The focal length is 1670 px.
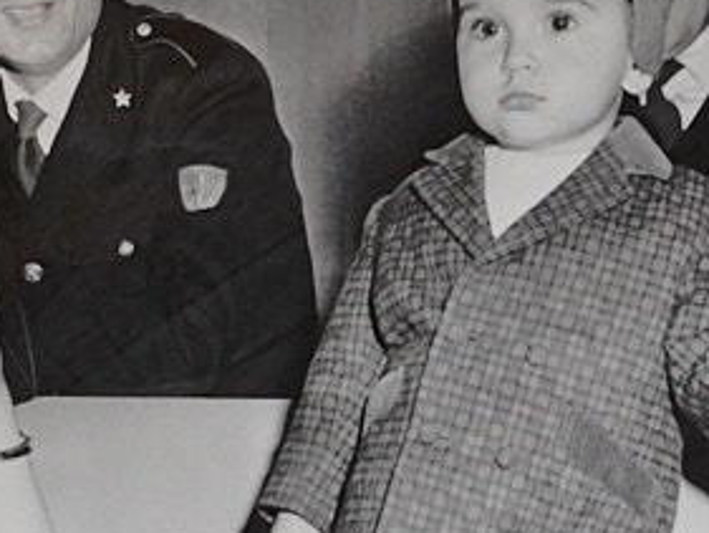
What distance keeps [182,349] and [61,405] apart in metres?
0.15

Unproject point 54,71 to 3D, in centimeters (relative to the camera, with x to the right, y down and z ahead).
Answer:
(-35, -23, 194)

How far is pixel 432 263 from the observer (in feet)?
5.75

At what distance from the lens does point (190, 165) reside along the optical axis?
1.90 meters

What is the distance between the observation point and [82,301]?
6.21ft

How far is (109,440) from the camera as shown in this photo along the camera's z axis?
1.87 metres

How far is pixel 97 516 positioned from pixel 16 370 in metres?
0.19

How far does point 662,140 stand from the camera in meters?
1.77

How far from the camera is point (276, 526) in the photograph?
1770 mm

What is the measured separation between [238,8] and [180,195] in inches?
8.7

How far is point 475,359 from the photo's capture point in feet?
5.58

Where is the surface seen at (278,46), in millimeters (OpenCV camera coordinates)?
(-85, -246, 1890)

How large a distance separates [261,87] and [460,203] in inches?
11.3

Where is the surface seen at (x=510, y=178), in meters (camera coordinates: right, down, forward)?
(0.16, -0.09, 1.77)

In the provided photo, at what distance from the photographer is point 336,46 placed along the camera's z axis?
1.88 metres

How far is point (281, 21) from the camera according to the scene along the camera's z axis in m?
1.89

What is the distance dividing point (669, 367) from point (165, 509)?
578mm

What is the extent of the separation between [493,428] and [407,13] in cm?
48
